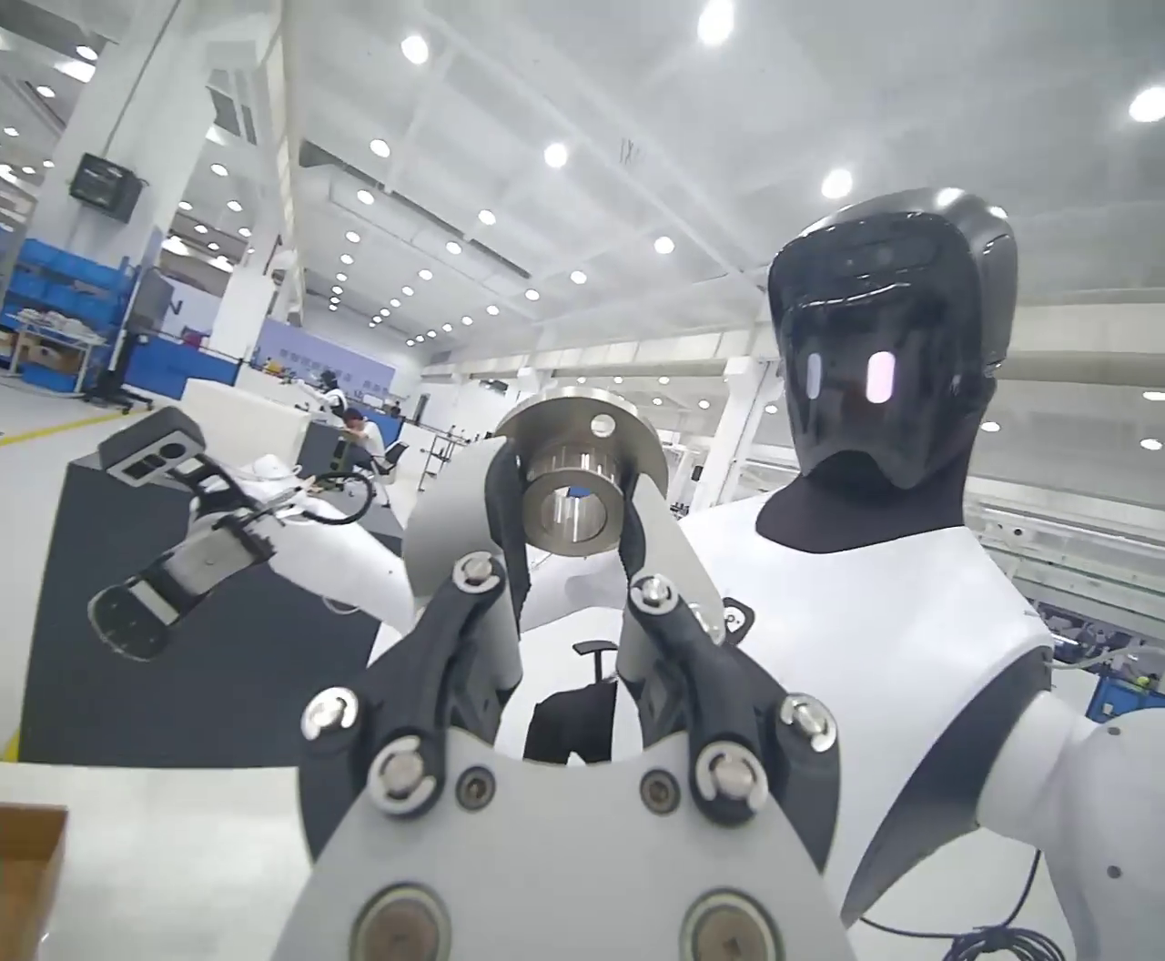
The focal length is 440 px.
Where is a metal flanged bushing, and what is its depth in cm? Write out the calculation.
Position in the image: (580, 441)
Edge pixels: (564, 388), (610, 548)
Span in the image = √((610 − 564)² + (548 − 388)²) = 166 px
True span ≈ 5.2 cm
Distance from the camera = focal length × true span / span in the image = 440 × 5.2 / 166 = 13.8 cm
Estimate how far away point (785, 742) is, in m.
0.07
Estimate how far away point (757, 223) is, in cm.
535.8
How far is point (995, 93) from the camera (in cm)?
308.9
